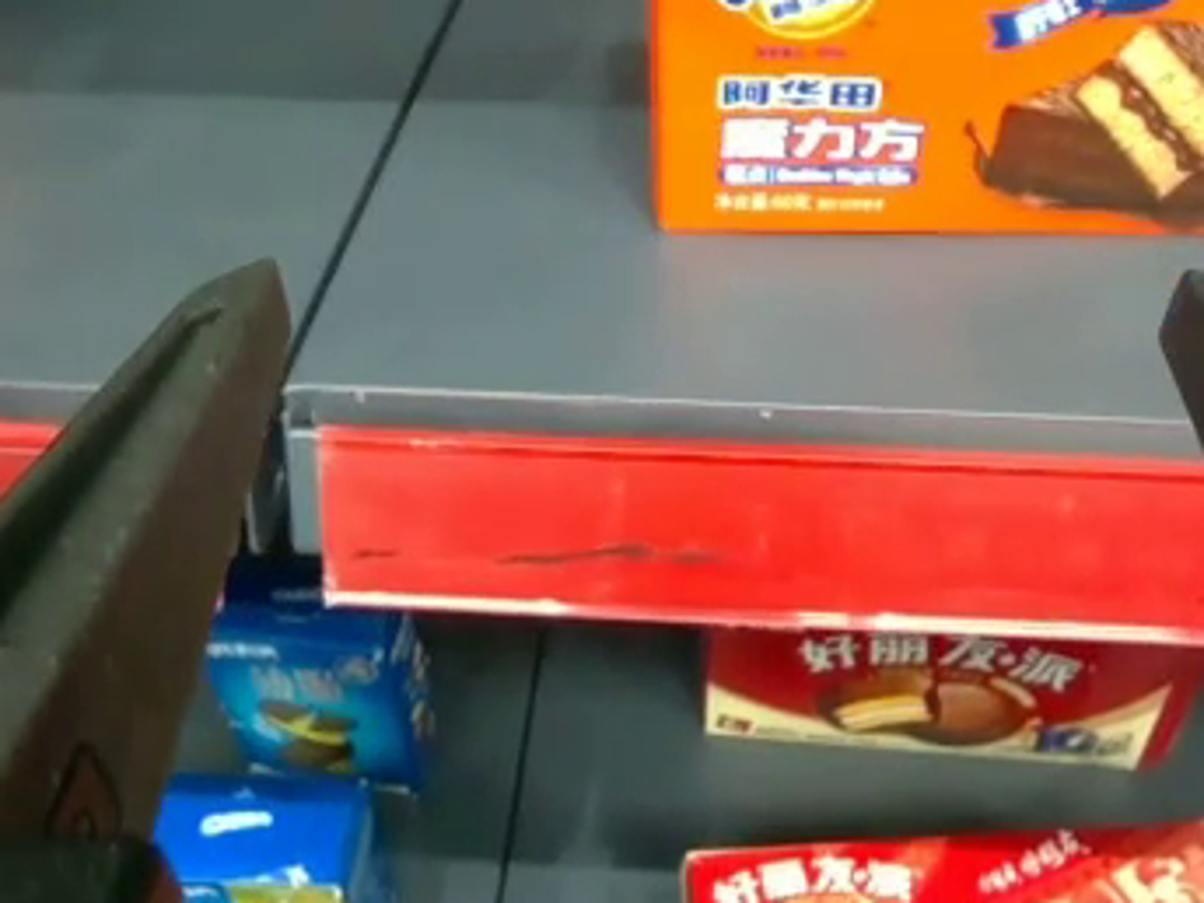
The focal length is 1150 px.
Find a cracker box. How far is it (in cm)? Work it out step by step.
Pixel: (904, 691)
Opposite edges: (709, 683), (1184, 710)
Span in pixels = sqrt((1184 - 709)^2 + (710 - 683)^2) = 476 px
True span: about 26.9 cm
Distance = focal length * true span / span in pixels = 1150 * 26.9 / 476 = 65.0 cm
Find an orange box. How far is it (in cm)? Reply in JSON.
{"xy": [1044, 8], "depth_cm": 27.5}
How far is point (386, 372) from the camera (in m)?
0.262
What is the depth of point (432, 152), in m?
0.338
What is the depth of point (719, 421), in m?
0.255
